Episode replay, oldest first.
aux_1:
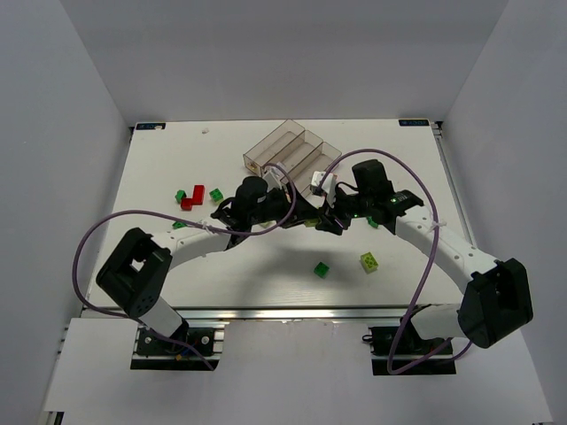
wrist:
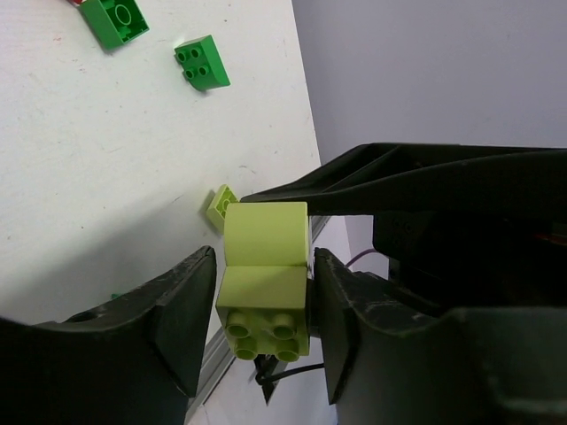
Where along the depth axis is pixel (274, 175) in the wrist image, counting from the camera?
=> 48.6 cm.
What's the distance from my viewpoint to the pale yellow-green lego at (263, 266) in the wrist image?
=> 13.3 cm.
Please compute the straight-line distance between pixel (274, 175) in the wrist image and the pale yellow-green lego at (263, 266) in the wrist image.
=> 36.1 cm.
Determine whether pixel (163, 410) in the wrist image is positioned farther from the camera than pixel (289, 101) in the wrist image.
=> No.
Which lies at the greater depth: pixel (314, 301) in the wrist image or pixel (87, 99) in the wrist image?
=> Pixel (87, 99) in the wrist image.
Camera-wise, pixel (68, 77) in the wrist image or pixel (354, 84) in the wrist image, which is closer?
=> Pixel (68, 77) in the wrist image.
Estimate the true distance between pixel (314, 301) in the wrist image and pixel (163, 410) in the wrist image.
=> 7.4 cm.
